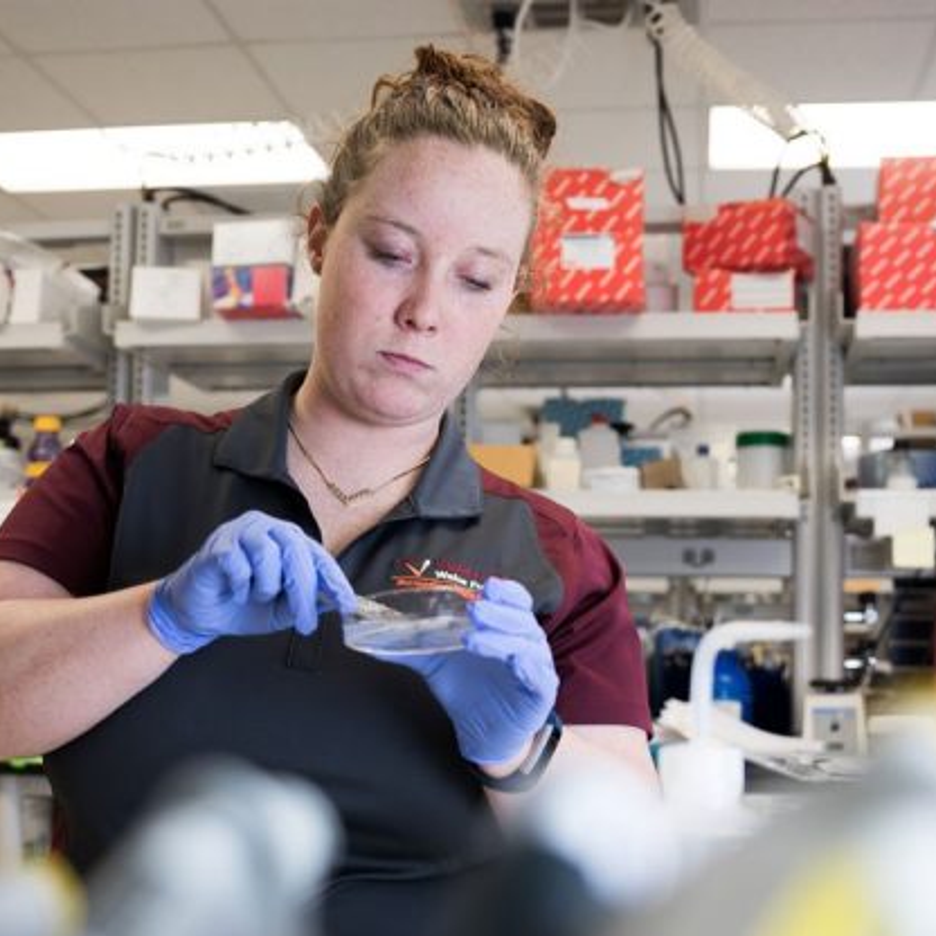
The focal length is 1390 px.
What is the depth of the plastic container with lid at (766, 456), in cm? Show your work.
Edges: (763, 429), (763, 488)
True span ≈ 13.7 cm
Span in the image = 488 - 429 = 59 px
Depth = focal length · true span / span in the image = 1390 · 13.7 / 59 = 322.8 cm
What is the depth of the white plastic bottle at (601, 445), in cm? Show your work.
Edges: (601, 414), (583, 485)
True span ≈ 17.5 cm
Span in the image = √((601 - 583)² + (485 - 414)²) = 73 px
Depth = focal length · true span / span in the image = 1390 · 17.5 / 73 = 333.2 cm
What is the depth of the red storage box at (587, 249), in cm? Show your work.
Edges: (587, 168), (587, 313)
True span ≈ 32.2 cm
Span in the image = 313 - 168 = 145 px
Depth = focal length · true span / span in the image = 1390 · 32.2 / 145 = 308.7 cm
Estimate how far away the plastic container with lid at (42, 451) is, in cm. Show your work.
Edges: (40, 414), (36, 478)
True span ≈ 15.8 cm
Span in the image = √((40 - 36)² + (478 - 414)²) = 64 px
Depth = focal length · true span / span in the image = 1390 · 15.8 / 64 = 343.2 cm
